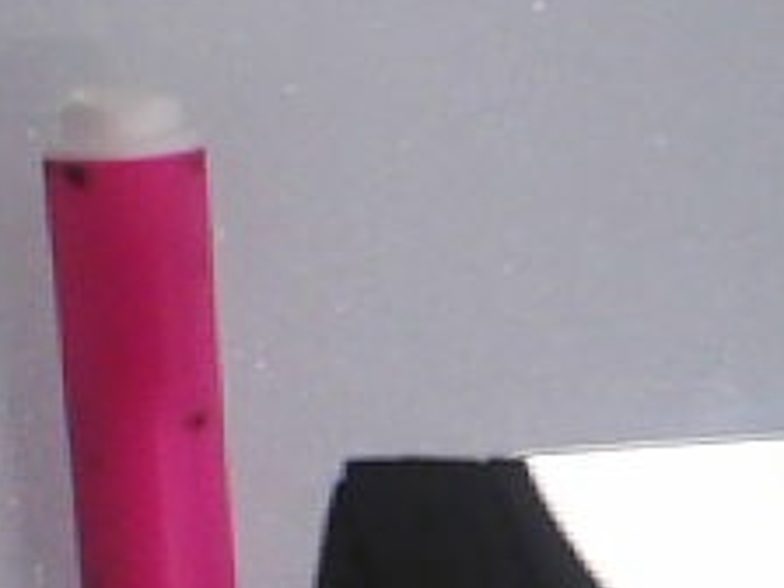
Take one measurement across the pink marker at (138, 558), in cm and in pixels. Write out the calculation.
Actual size ≈ 1.5 cm
Edge pixels: (83, 563), (233, 551)
Apparent size = √((233 − 83)² + (563 − 551)²) = 150 px
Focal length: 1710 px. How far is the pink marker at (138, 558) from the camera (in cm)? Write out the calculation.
Depth = focal length × actual size / apparent size = 1710 × 1.5 / 150 = 17.1 cm
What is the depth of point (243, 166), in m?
0.17
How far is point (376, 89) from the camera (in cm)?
17.5
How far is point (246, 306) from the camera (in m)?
0.17
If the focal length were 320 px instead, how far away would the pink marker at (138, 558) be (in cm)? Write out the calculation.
Depth = focal length × actual size / apparent size = 320 × 1.5 / 150 = 3.2 cm
